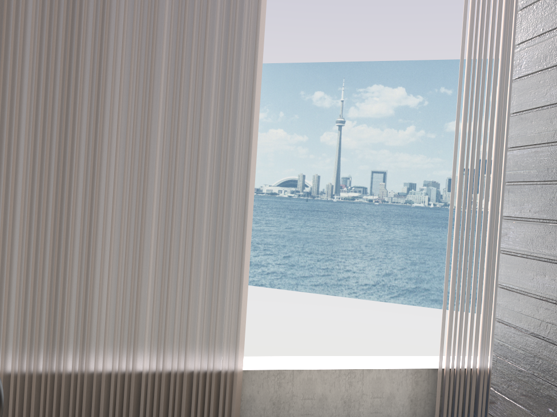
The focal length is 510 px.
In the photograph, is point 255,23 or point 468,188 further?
point 468,188

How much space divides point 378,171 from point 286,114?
7.01 metres

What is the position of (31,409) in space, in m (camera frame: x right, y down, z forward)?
(-0.96, 0.79, 1.99)

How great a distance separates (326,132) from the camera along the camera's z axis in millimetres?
31905

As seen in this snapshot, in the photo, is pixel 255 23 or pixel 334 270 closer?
pixel 255 23

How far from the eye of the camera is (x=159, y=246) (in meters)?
2.07

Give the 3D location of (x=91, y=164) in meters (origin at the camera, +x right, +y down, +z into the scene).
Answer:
(-0.74, -0.17, 2.00)

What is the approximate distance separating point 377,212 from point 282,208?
6.09 meters

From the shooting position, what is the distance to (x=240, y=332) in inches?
84.5

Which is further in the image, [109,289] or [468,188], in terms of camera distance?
[468,188]

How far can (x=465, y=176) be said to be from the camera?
233cm

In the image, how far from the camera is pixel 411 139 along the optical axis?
99.3 ft

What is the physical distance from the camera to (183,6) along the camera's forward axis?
2.07 metres

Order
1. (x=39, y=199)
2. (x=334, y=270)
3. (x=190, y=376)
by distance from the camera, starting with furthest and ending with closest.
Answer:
(x=334, y=270) → (x=190, y=376) → (x=39, y=199)

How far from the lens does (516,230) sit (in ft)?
5.85

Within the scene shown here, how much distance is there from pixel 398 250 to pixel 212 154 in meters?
29.5

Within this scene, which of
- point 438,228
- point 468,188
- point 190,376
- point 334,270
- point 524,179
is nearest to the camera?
point 524,179

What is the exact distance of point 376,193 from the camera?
3090cm

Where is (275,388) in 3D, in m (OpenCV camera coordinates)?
(-0.01, 0.81, 2.26)

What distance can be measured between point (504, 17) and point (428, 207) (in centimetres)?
2869

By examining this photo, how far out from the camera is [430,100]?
1178 inches

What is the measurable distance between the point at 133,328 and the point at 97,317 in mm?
147

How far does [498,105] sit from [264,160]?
31.0 metres
